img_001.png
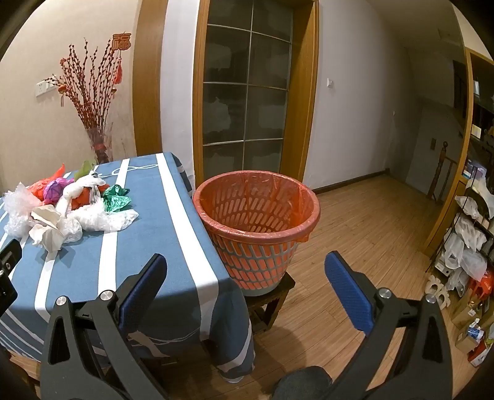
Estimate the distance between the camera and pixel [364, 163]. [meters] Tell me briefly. The depth at pixel [364, 163] is 2.42 m.
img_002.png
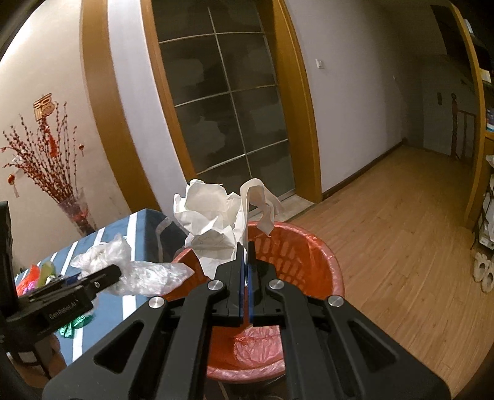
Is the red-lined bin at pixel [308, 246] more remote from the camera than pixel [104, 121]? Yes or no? no
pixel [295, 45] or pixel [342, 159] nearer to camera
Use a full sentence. Of pixel [295, 45] and pixel [342, 159], the shallower in depth is pixel [295, 45].
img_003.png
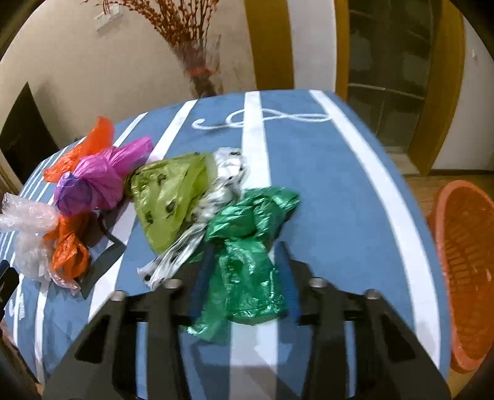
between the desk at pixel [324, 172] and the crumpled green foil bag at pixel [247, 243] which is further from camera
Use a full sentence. Depth comparison of the desk at pixel [324, 172] and the crumpled green foil bag at pixel [247, 243]: the farther is the desk.
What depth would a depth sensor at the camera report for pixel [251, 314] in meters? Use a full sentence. From the viewpoint of this photo, pixel [251, 314] is 0.10 m away.
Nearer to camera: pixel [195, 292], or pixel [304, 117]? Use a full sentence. The nearer to the camera, of pixel [195, 292] and pixel [304, 117], is pixel [195, 292].
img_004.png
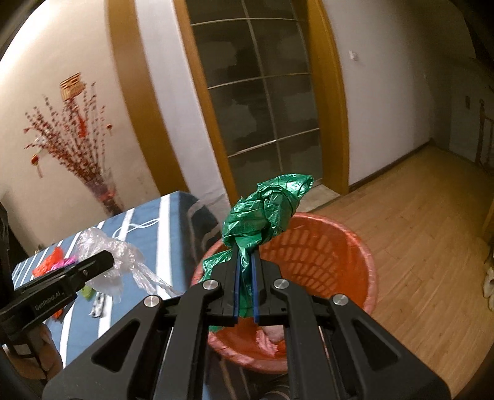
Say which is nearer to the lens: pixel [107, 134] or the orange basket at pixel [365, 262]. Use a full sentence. Looking at pixel [107, 134] and the orange basket at pixel [365, 262], the camera sits closer to the orange basket at pixel [365, 262].
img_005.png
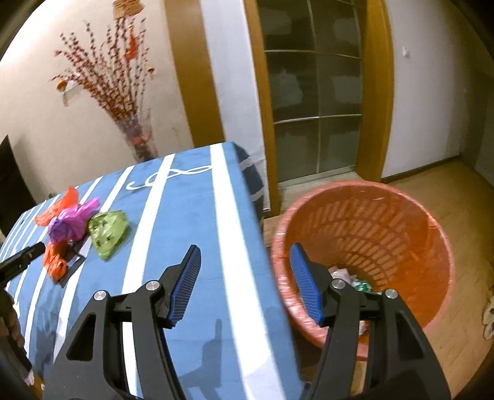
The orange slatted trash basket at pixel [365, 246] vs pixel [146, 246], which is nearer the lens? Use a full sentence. Of the orange slatted trash basket at pixel [365, 246] and pixel [146, 246], nearest the camera position is pixel [146, 246].
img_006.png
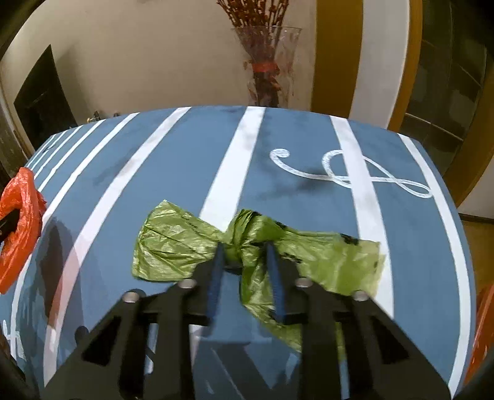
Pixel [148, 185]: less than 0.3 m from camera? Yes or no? yes
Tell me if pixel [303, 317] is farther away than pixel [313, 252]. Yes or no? no
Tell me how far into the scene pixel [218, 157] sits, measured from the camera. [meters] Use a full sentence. Judging by eye, pixel [218, 157] is 0.20 m from the camera.
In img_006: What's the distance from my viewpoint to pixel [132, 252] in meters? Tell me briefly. Pixel [132, 252] has a depth from the camera of 0.13 m.
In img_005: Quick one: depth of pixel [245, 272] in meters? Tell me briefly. The depth at pixel [245, 272] is 0.19 m.
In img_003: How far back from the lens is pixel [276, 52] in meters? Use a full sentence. The estimated depth of pixel [276, 52] from the camera is 0.58 m.
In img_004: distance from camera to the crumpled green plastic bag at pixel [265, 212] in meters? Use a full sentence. The crumpled green plastic bag at pixel [265, 212] has a depth from the camera of 0.12 m.
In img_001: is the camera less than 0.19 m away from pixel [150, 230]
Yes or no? no
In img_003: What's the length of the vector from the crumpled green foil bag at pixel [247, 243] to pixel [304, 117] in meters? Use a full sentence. The estimated distance from pixel [304, 117] to the crumpled green foil bag at pixel [247, 243] is 0.22 m.
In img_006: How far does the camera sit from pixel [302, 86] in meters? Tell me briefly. From the lens, pixel [302, 86] is about 0.60 m away.
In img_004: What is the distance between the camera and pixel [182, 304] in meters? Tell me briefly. The distance from the camera to pixel [182, 304] is 0.06 m.
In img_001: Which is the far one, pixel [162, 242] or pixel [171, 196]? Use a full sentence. Comparing pixel [171, 196] and pixel [162, 242], the more distant object is pixel [171, 196].
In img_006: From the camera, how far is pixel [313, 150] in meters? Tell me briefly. The depth of pixel [313, 150] is 0.20 m.
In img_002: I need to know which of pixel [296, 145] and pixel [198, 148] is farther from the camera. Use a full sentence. Between pixel [296, 145] and pixel [198, 148], the more distant from the lens is pixel [296, 145].
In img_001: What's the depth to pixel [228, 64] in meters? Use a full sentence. Seen from the camera, pixel [228, 64] lies at a depth of 1.23 m.
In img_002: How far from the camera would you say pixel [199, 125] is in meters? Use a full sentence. The estimated depth of pixel [199, 125] from the camera is 1.24 m.
